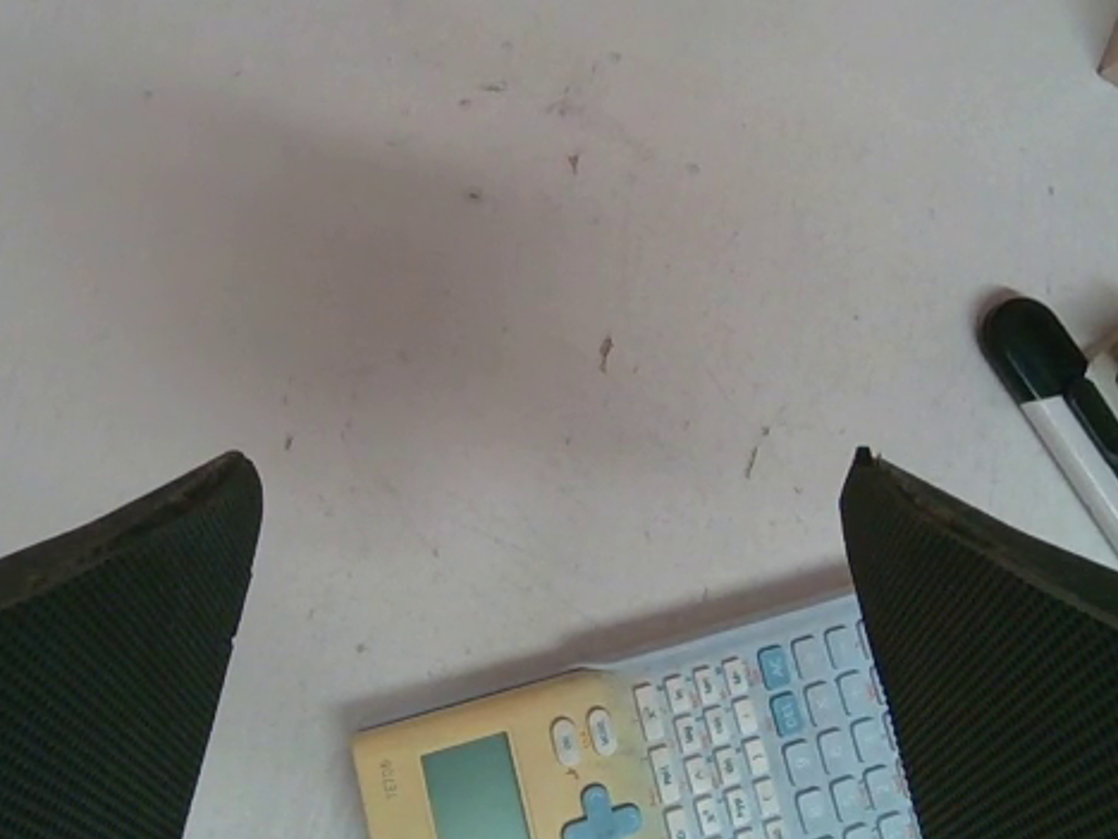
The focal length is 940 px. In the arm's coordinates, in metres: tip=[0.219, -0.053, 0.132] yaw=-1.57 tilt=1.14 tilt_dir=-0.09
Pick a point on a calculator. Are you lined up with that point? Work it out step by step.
Calculator: pixel (705, 782)
Going straight down, the gripper lands at: (463, 531)
Gap right in the image ~ 0.065 m
Gap up in the image ~ -0.067 m
Image right, in the arm's axes = (cos(yaw), sin(yaw)) = (cos(-1.57), sin(-1.57)) = (0.001, -1.000)
Image up, in the arm's axes = (-sin(yaw), cos(yaw)) = (1.000, 0.001)
Move = gap right * image right + gap up * image up = 0.065 * (0.001, -1.000) + (-0.067) * (1.000, 0.001) = (-0.067, -0.065) m
New position = tip + move = (0.219, -0.053) + (-0.067, -0.065) = (0.152, -0.118) m
Distance to move = sqrt((-0.067)**2 + (-0.065)**2) = 0.093 m
Lined up (within 0.02 m)? 0.093 >= 0.02, so no
